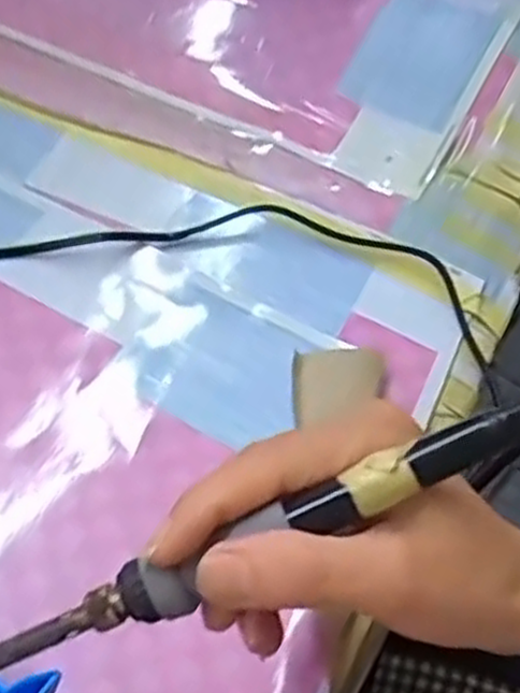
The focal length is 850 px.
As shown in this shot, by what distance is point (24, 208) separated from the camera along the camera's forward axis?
44.5 centimetres

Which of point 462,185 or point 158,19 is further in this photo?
point 158,19

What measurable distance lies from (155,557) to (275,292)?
20.9cm

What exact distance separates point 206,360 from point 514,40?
0.291 metres

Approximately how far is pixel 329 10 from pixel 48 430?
0.333 m

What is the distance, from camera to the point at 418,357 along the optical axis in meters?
0.412

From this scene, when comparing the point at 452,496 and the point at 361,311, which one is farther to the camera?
the point at 361,311

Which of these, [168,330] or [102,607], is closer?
[102,607]

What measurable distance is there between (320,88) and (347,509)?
33.8 centimetres

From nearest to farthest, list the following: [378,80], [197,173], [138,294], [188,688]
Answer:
[188,688], [138,294], [197,173], [378,80]

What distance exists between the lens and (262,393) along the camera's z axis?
388 mm

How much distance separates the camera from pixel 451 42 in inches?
20.54

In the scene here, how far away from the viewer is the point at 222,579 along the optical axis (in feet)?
0.756

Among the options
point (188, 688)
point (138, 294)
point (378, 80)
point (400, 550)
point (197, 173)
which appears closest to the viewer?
point (400, 550)

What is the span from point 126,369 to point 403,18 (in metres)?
0.307

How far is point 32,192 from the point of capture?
0.451m

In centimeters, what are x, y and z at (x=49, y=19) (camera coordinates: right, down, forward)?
(-13.2, -20.4, 53.8)

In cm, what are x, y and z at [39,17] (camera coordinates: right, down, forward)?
(-13.9, -20.6, 53.9)

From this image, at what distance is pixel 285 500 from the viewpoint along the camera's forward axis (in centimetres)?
24.6

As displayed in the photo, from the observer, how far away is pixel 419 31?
21.11 inches

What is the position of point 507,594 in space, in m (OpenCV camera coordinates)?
(0.074, 0.074, 0.250)

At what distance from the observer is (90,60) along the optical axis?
0.527 metres

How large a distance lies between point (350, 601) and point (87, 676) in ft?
0.428
